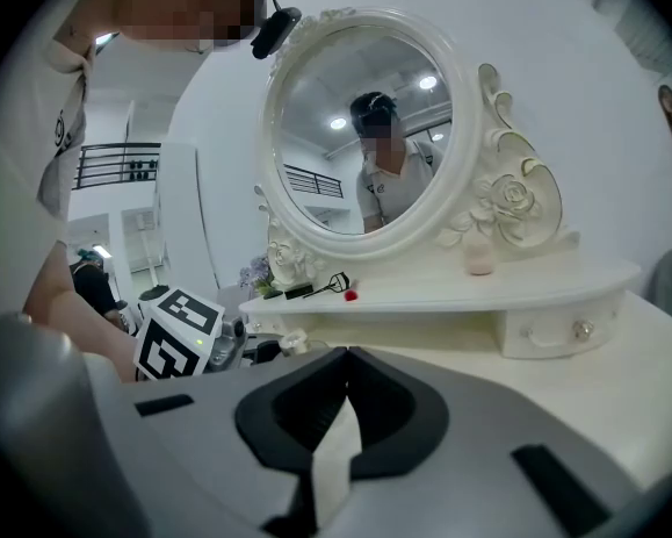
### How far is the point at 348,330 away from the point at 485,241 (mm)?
299mm

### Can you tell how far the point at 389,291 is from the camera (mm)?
266mm

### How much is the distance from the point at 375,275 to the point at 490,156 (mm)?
283mm

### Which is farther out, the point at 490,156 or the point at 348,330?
the point at 348,330

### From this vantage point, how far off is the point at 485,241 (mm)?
194mm

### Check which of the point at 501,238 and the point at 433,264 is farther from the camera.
the point at 433,264

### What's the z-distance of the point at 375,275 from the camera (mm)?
340mm

